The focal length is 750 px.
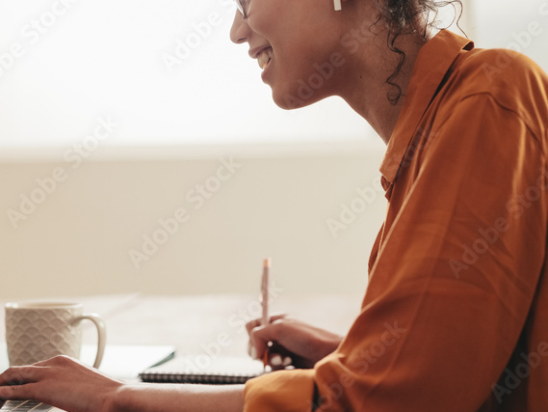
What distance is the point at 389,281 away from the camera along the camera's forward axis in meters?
0.71

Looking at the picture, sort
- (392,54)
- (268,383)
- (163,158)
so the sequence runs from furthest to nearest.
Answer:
(163,158), (392,54), (268,383)

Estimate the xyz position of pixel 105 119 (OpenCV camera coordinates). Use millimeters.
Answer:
(-747, -384, 3302)

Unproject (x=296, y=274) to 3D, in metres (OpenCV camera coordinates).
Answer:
(0.10, 0.29, 3.20)

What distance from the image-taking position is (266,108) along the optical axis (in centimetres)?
331

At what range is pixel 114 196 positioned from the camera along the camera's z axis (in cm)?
323

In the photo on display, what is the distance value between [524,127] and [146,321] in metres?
1.15

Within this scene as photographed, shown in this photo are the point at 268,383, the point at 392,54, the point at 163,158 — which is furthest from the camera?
the point at 163,158

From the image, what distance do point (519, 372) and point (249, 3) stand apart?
1.99 ft

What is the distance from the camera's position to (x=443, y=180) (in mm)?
737

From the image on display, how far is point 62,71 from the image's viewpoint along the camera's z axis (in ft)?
10.9

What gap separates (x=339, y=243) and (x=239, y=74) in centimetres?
87

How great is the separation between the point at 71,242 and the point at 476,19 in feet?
6.56

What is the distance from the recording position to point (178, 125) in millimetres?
3310

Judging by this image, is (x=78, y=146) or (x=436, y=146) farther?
(x=78, y=146)

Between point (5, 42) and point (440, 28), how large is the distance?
2.74m

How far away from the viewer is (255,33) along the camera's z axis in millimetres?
1079

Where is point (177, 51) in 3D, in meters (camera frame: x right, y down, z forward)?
(-0.43, -0.68, 3.29)

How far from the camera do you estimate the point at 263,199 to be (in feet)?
10.5

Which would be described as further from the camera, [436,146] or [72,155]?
[72,155]

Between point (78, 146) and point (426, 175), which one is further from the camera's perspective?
point (78, 146)

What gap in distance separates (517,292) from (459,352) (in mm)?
104

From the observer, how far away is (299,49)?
1.02 meters
